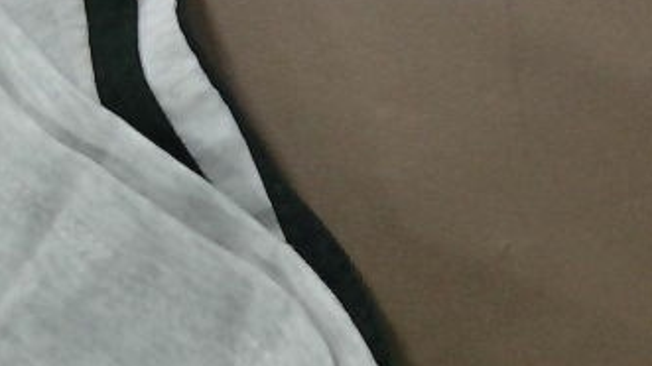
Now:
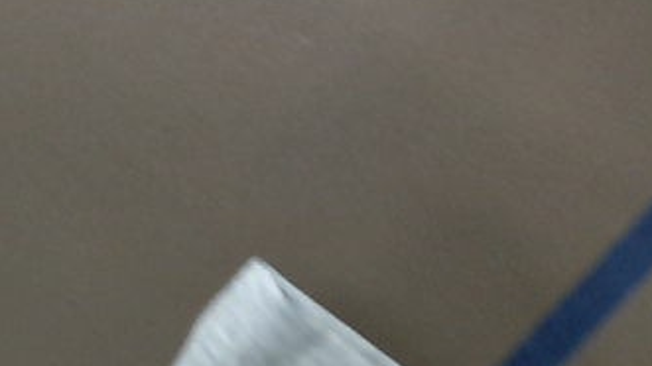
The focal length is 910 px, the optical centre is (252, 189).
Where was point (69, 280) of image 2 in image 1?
out of view
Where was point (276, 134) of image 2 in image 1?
out of view
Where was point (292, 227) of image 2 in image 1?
out of view
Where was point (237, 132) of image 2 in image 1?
out of view
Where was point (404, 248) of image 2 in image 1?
out of view
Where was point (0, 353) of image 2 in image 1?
out of view
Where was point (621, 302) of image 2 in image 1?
out of view
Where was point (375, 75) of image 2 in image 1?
out of view
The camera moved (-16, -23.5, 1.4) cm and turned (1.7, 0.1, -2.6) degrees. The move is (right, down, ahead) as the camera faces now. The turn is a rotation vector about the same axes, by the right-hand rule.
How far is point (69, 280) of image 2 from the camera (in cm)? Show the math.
Same point in image 1: out of view, so can't triangulate
Depth by eye ≈ 23.9 cm
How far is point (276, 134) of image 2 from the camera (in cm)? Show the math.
Same point in image 1: out of view, so can't triangulate
Depth by eye ≈ 22.7 cm
